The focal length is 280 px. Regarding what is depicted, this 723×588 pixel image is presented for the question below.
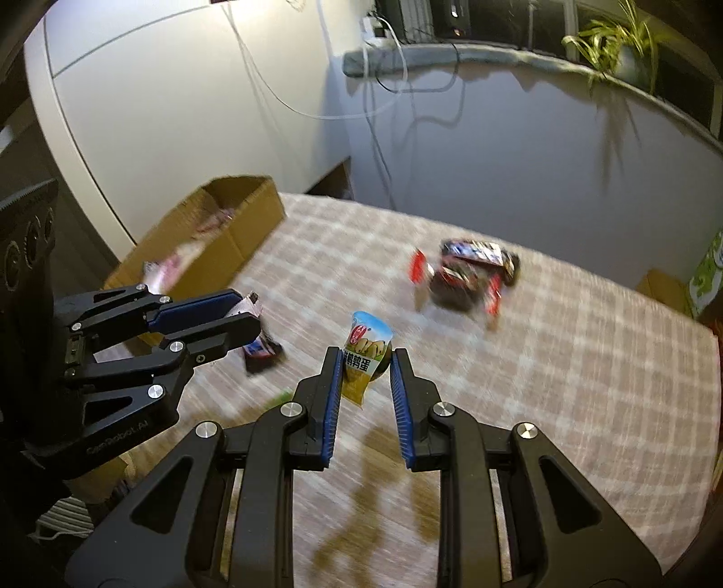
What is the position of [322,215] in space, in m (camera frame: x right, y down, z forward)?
(-0.053, -0.094, 0.362)

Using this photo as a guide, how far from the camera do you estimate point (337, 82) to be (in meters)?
0.604

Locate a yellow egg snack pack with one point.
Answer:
[366,353]

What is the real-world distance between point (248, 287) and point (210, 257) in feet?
0.184

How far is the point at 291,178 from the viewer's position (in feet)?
2.040

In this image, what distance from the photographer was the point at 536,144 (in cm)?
48.1

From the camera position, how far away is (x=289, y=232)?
352 millimetres

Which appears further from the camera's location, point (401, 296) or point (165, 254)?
point (165, 254)

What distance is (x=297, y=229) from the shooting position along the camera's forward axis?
0.352 meters

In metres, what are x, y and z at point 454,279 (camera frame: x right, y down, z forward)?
(0.076, -0.005, 0.221)

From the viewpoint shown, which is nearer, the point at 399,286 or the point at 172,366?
the point at 172,366

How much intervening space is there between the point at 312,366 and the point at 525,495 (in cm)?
19.9

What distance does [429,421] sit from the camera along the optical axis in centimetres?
7.6

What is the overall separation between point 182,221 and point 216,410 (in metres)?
0.317

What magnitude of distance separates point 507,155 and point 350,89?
1.434 feet

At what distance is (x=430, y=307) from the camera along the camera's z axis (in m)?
0.243

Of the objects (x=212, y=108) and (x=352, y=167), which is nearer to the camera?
(x=212, y=108)

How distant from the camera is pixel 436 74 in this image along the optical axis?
0.482 meters
